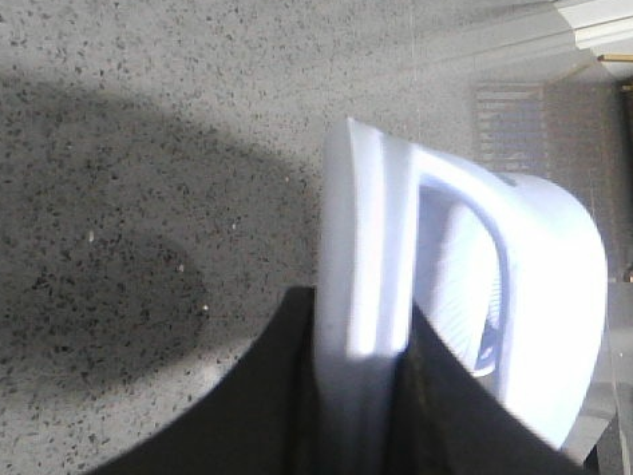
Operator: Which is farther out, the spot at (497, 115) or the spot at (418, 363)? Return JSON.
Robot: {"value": "spot at (497, 115)"}
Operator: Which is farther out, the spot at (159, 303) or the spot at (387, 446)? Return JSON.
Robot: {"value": "spot at (159, 303)"}
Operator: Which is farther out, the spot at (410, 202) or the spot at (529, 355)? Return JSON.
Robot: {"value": "spot at (529, 355)"}
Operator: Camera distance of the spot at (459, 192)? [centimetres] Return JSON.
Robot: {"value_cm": 13.2}
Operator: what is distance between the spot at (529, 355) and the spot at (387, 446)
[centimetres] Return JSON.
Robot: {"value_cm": 6.5}
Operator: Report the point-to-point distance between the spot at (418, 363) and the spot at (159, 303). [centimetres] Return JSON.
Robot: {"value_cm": 19.5}
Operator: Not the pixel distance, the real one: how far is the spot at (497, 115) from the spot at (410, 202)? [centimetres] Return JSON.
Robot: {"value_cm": 63.8}
